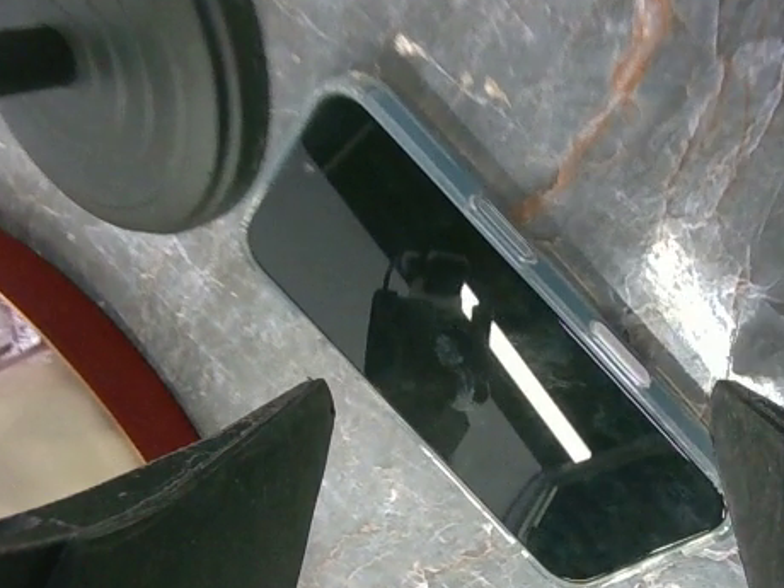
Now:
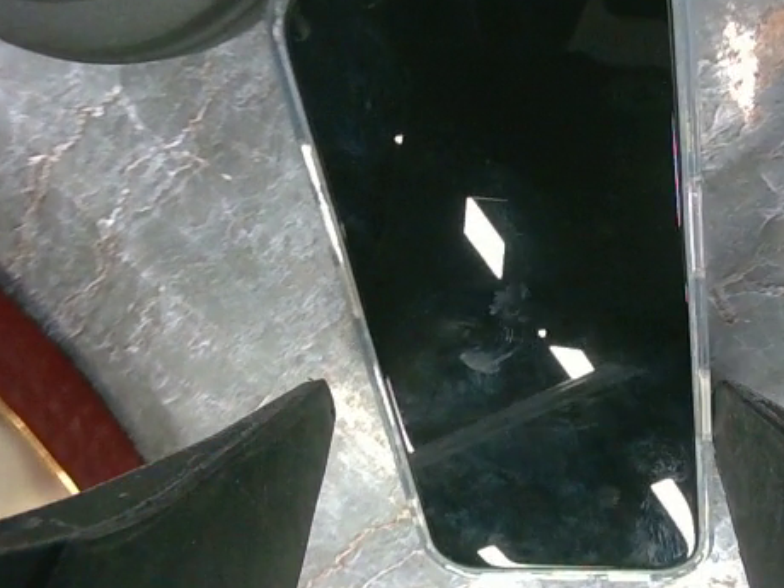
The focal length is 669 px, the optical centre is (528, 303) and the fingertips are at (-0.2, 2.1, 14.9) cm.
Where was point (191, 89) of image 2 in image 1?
[209, 241]
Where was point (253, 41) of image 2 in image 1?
[233, 219]
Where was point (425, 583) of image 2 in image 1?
[386, 582]
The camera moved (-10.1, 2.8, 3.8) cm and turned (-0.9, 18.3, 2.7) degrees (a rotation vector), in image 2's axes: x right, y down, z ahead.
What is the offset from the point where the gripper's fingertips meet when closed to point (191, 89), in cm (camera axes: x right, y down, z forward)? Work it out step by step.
In image 1: (209, 241)
Lens distortion: small
With the camera's turn undone = (209, 241) rotated by (0.9, -18.3, -2.7) degrees = (-118, 238)
Disparity in x = -118 − 191 = -309 px
Pixels from centre = -118 − 528 = -646 px
Depth = (focal length × move right − pixels from centre × move ahead) / disparity = (669 × (-10.1) − (-646) × 3.8) / (-309) = (-6756.9 − (-2454.8)) / (-309) = -4302.1 / (-309) = 13.9 cm
Right of the camera = (x − centre x) × depth / focal length = (191 − 528) × 13.9 / 669 = -7.0 cm
Down from the camera = (y − centre y) × depth / focal length = (89 − 303) × 13.9 / 669 = -4.4 cm
Offset = (right, down, depth) − fingertips = (-7.0, -4.4, 13.9) − (-0.2, 2.1, 14.9) = (-6.8, -6.5, -1.0) cm
If I closed now, would that point be between the fingertips? no
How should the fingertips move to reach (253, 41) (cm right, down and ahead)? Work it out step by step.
In image 1: (233, 219)
Lens distortion: small
With the camera's turn undone = (233, 219) rotated by (0.9, -18.3, -2.7) degrees = (-83, 210)
Disparity in x = -83 − 253 = -336 px
Pixels from centre = -83 − 528 = -611 px
Depth = (focal length × move right − pixels from centre × move ahead) / disparity = (669 × (-10.1) − (-611) × 3.8) / (-336) = (-6756.9 − (-2321.8)) / (-336) = -4435.1 / (-336) = 13.2 cm
Right of the camera = (x − centre x) × depth / focal length = (253 − 528) × 13.2 / 669 = -5.4 cm
Down from the camera = (y − centre y) × depth / focal length = (41 − 303) × 13.2 / 669 = -5.2 cm
Offset = (right, down, depth) − fingertips = (-5.4, -5.2, 13.2) − (-0.2, 2.1, 14.9) = (-5.2, -7.3, -1.7) cm
If I closed now, would that point be between the fingertips? no
